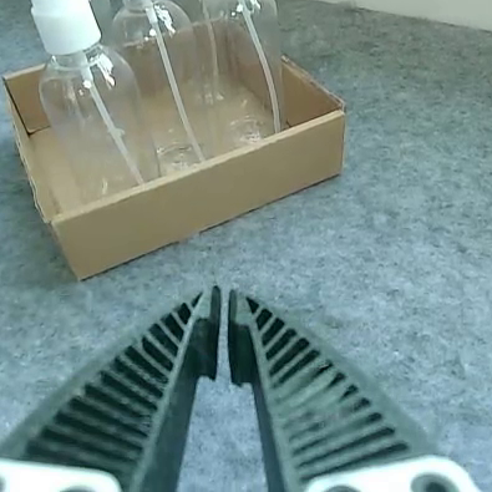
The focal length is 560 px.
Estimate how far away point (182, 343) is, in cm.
10.7
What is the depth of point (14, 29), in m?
0.495
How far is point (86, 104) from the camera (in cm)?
23.4
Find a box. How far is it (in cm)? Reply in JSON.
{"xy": [106, 233], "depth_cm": 25.7}
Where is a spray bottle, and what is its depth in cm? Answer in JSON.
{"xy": [239, 5], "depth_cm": 27.9}
